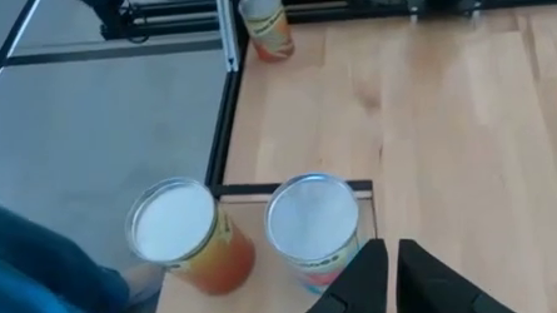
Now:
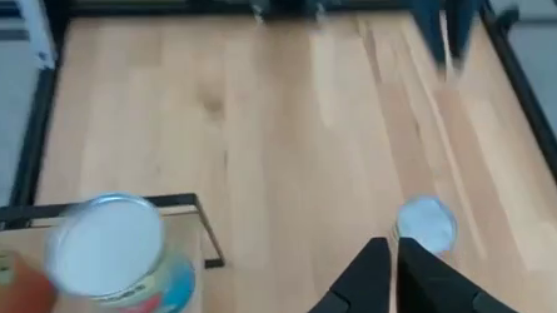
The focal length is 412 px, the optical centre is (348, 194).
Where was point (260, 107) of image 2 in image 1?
[415, 104]
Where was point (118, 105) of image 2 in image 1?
[288, 102]
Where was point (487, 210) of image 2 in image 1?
out of view
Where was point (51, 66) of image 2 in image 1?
[236, 69]
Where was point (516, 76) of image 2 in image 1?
out of view
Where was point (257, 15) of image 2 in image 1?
[412, 16]
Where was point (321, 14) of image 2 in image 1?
[476, 11]
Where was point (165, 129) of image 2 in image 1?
[327, 124]
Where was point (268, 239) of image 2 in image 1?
[420, 232]
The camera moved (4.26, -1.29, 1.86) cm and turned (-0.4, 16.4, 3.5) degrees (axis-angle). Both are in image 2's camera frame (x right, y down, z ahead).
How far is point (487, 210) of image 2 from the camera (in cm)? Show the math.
In image 1: out of view, so can't triangulate
Estimated depth ≈ 58.2 cm
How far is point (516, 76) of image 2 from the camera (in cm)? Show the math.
In image 1: out of view, so can't triangulate
Estimated depth ≈ 69.8 cm
